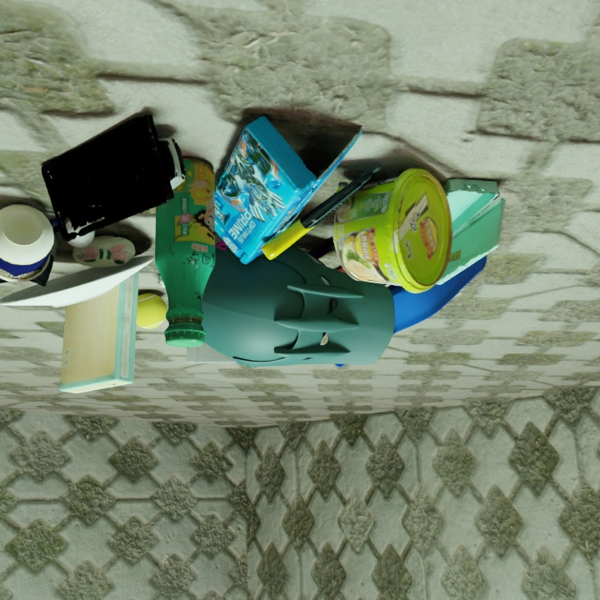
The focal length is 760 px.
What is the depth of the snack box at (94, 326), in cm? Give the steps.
Endpoints: (126, 278), (121, 386)
True size ~ 17.4 cm
Apparent size = sqrt((126 - 121)**2 + (386 - 278)**2) = 108 px
Distance = focal length * true size / apparent size = 760 * 17.4 / 108 = 122.4 cm
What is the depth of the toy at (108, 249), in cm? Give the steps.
Endpoints: (72, 253), (135, 249)
True size ~ 9.0 cm
Apparent size = sqrt((135 - 72)**2 + (253 - 249)**2) = 63 px
Distance = focal length * true size / apparent size = 760 * 9.0 / 63 = 108.6 cm
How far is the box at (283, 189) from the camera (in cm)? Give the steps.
Endpoints: (346, 131), (241, 262)
True size ~ 19.6 cm
Apparent size = sqrt((346 - 241)**2 + (262 - 131)**2) = 168 px
Distance = focal length * true size / apparent size = 760 * 19.6 / 168 = 88.7 cm
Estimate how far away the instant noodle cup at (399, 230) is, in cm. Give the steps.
Endpoints: (412, 168), (412, 293)
True size ~ 15.1 cm
Apparent size = 293 - 168 = 125 px
Distance = focal length * true size / apparent size = 760 * 15.1 / 125 = 91.8 cm
